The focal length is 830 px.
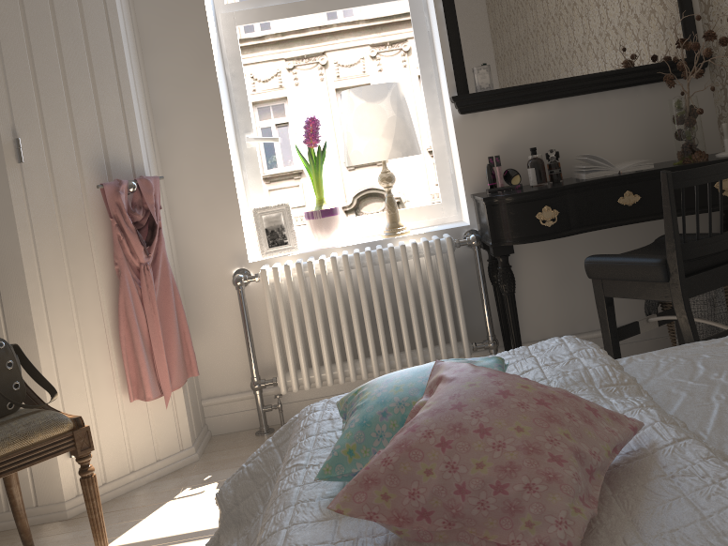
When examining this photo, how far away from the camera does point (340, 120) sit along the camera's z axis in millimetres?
3699

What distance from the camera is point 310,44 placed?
3653mm

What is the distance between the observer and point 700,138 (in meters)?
3.20

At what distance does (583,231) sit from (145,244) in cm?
164

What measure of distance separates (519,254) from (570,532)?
8.32 feet

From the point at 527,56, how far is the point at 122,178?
1720 millimetres

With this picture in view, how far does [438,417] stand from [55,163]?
2.17 m

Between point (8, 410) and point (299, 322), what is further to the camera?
point (299, 322)

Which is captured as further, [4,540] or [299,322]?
[299,322]

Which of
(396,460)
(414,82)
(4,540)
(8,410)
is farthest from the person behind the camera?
(414,82)

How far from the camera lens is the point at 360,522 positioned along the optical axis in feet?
4.23

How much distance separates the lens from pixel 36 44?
2893 millimetres

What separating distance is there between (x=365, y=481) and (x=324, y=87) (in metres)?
2.71

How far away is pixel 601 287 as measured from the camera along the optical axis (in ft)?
9.21

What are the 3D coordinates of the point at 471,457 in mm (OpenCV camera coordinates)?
(147, 248, 1159)

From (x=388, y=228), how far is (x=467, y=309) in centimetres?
48

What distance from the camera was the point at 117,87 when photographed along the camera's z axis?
311 cm

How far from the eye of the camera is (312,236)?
3.58 m

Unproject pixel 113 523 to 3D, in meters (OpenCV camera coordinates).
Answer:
(-0.81, 0.81, 2.85)

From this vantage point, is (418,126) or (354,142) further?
(418,126)

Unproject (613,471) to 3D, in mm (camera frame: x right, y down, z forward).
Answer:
(376, 297, 1279)

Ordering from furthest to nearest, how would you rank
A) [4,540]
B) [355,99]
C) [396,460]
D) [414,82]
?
[414,82]
[355,99]
[4,540]
[396,460]

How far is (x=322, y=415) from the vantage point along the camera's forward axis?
1.86 m
